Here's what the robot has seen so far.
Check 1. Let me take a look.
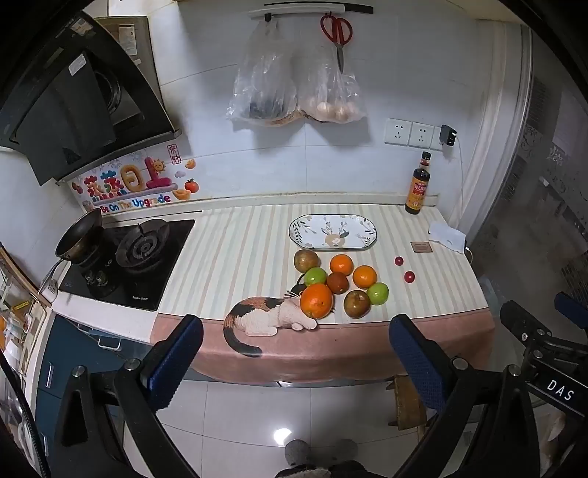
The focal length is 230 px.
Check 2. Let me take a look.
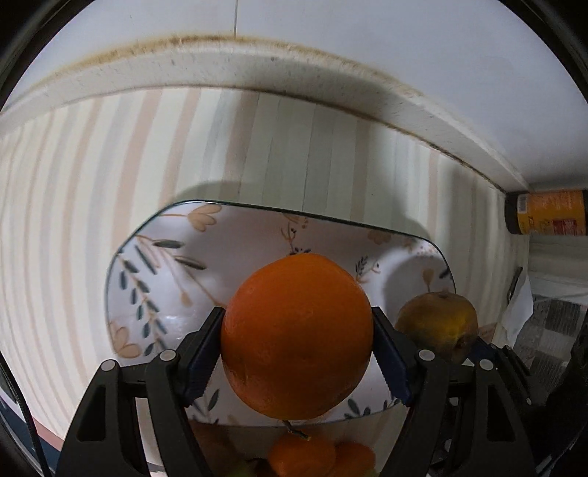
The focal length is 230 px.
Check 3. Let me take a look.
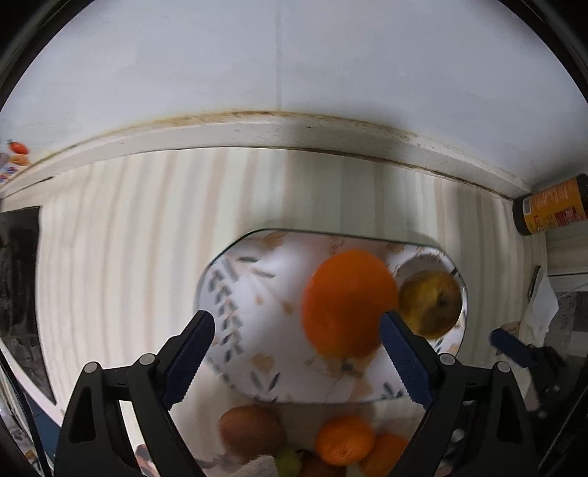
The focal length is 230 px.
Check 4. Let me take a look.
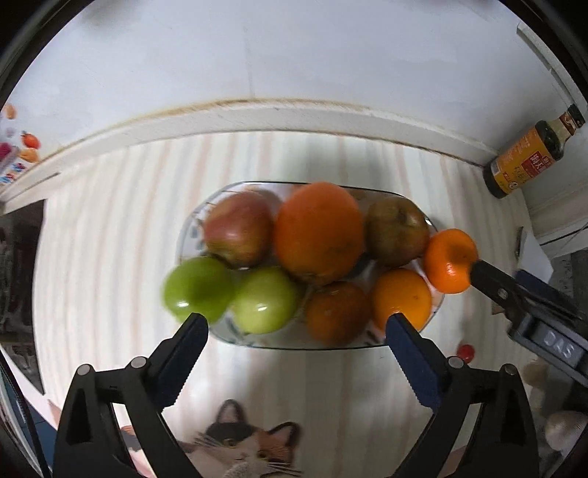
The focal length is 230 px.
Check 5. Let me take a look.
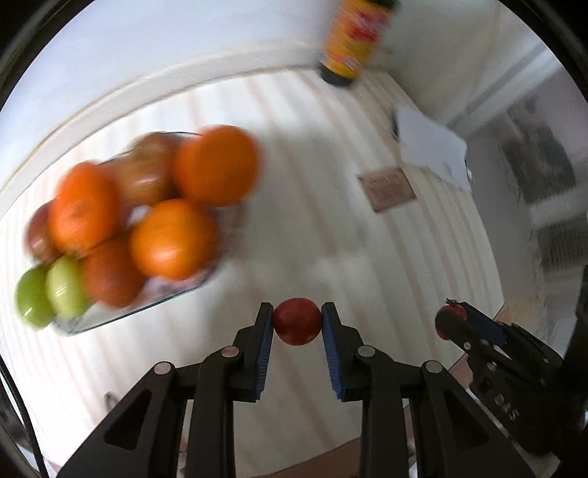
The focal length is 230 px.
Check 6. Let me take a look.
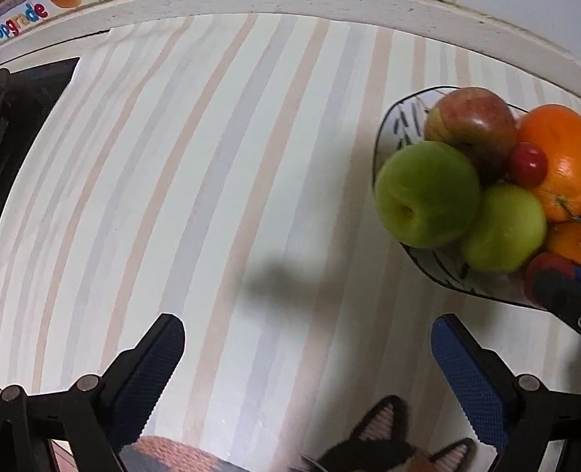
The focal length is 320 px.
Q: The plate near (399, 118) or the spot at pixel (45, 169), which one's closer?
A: the plate near (399, 118)
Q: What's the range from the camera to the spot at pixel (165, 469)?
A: 16.5 cm
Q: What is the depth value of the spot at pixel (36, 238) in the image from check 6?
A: 22.8 cm
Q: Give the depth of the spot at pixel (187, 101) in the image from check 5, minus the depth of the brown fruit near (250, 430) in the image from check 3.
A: 8.6 cm
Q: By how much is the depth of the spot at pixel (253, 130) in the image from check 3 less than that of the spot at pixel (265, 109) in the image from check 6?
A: 3.1 cm
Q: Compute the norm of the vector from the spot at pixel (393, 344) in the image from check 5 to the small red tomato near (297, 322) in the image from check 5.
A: 17.1 cm
